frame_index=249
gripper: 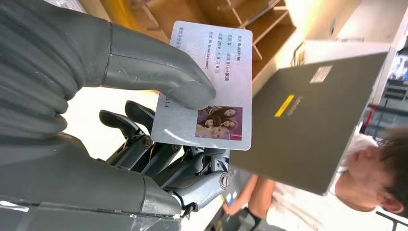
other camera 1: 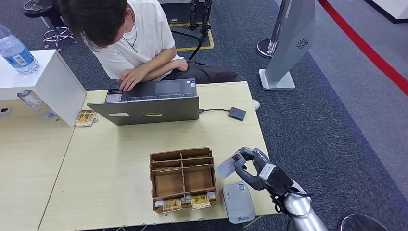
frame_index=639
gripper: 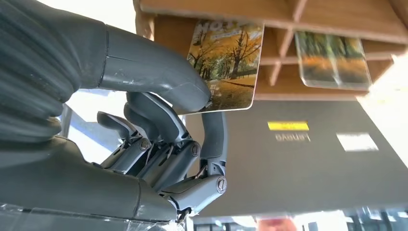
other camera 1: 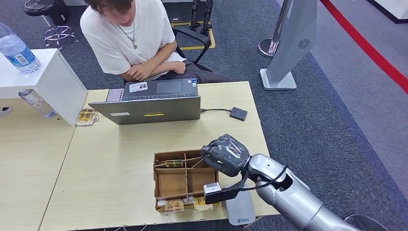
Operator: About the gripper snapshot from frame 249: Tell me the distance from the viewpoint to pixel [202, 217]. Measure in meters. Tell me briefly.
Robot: Roughly 0.541 m from the viewpoint.
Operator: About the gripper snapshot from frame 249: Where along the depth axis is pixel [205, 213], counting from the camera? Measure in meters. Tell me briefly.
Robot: That's 0.544 m.
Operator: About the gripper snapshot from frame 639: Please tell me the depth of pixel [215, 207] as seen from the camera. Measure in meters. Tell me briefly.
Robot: Estimated at 0.289 m.
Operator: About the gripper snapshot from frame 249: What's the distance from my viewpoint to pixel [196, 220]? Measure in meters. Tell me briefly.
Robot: Close to 0.531 m.
